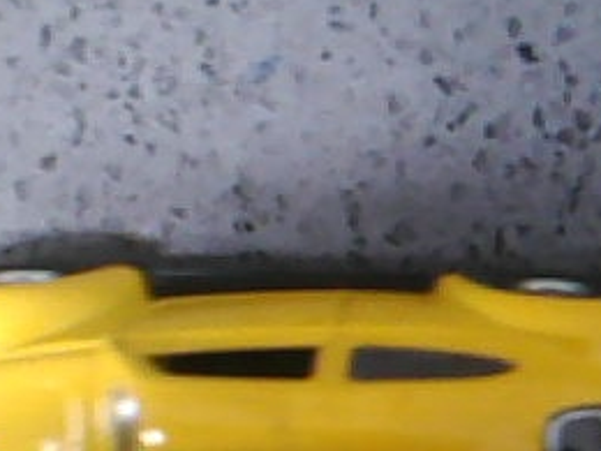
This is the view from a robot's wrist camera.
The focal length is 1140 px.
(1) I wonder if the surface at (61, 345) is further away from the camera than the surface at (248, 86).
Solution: No.
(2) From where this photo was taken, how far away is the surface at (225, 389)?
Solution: Approximately 0.119m.
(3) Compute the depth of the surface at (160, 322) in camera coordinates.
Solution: I'd estimate 0.127m.
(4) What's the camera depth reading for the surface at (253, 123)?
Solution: Maybe 0.154m.
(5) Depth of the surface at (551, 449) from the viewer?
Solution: About 0.118m.
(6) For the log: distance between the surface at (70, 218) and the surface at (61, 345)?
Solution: Estimated: 0.035m.
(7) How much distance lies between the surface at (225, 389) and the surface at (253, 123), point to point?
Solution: About 0.047m, straight-line.
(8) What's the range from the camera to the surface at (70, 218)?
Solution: Maybe 0.158m.
